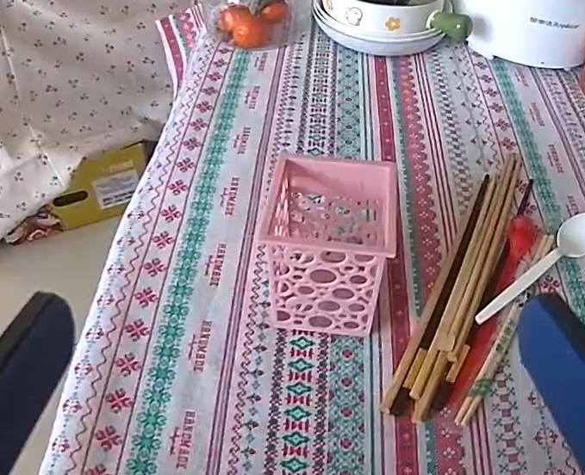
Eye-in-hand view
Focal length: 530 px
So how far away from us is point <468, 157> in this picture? 47.8 cm
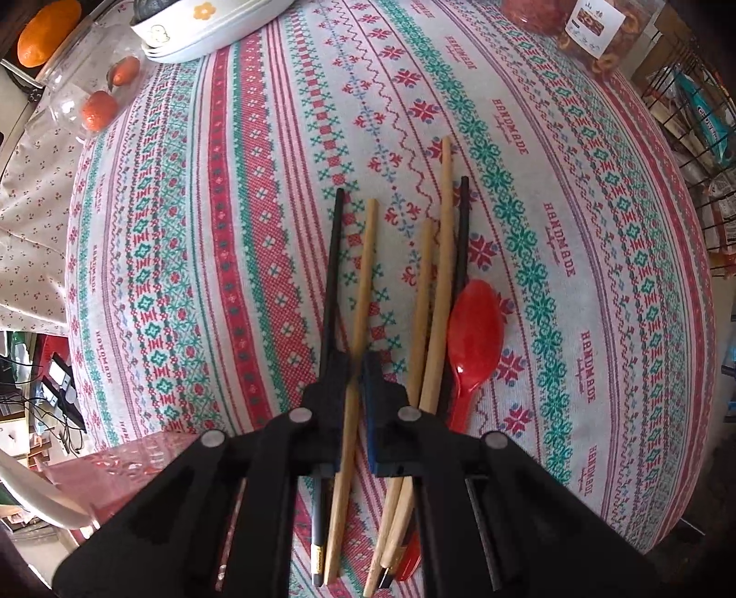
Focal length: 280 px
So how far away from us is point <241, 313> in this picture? 13.4 cm
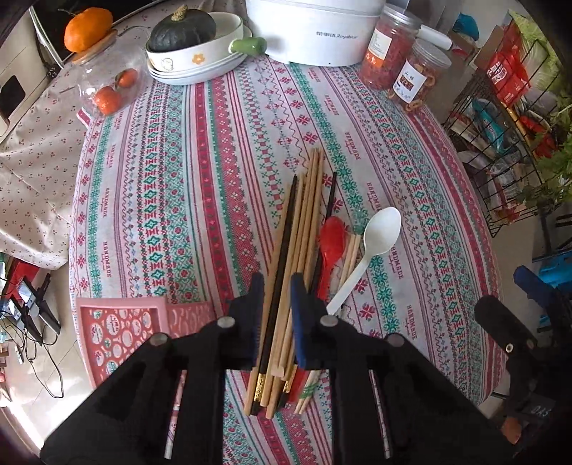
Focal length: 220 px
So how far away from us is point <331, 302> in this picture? 17.9 cm
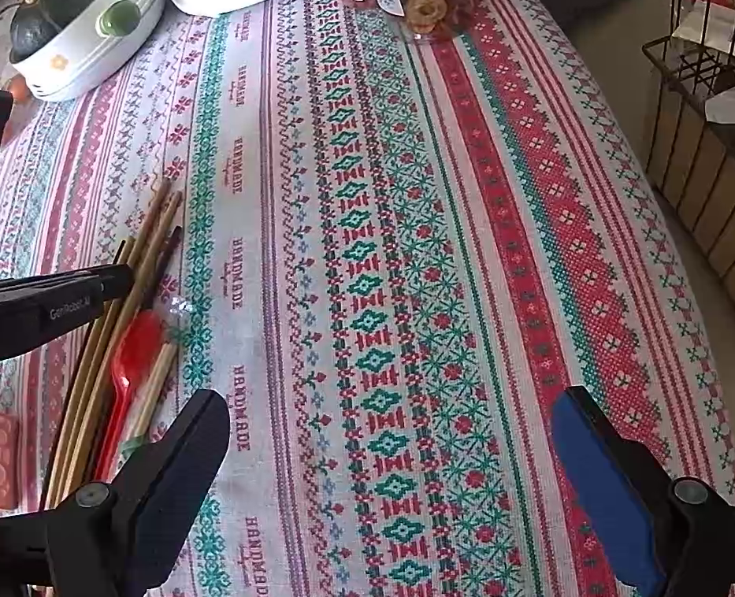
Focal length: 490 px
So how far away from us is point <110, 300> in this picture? 23.8 cm
